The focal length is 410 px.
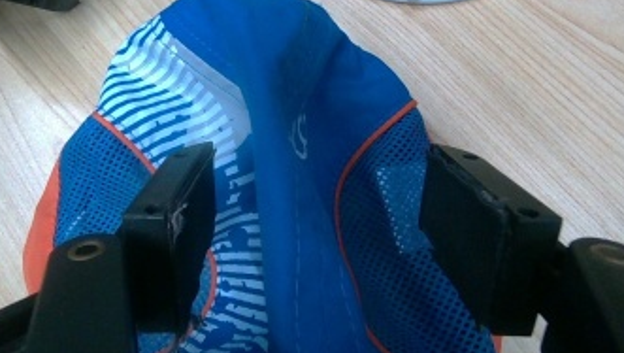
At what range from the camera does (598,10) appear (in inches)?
7.46

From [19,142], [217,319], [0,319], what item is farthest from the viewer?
[19,142]

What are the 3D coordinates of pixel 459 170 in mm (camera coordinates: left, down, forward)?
(-31, -1, 89)

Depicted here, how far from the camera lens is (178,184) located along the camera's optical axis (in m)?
0.078

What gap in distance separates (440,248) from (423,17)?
0.128 m

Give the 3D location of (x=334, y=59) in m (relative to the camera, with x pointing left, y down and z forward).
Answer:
(-0.007, -0.037, 0.129)

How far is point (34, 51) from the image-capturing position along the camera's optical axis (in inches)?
6.89

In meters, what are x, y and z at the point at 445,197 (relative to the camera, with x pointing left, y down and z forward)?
(-0.029, 0.004, 0.091)

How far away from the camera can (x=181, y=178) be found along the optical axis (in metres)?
0.080

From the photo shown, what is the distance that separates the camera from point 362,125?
13.0 cm

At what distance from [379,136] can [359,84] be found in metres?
0.019

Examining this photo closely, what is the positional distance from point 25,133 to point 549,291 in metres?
0.196

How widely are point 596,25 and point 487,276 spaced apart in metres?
0.168

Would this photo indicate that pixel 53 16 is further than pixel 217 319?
Yes

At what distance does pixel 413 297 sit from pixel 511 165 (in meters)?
0.090

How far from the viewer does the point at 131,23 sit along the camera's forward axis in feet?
0.589

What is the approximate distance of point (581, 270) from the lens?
65 millimetres

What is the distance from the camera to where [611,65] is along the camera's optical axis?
186mm

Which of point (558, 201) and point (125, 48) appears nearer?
point (125, 48)

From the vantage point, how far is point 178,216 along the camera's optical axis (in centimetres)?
7.2

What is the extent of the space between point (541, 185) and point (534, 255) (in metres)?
0.118

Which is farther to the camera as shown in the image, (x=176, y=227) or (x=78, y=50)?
(x=78, y=50)

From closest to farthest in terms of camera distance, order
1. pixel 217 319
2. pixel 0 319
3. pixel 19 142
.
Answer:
pixel 0 319
pixel 217 319
pixel 19 142
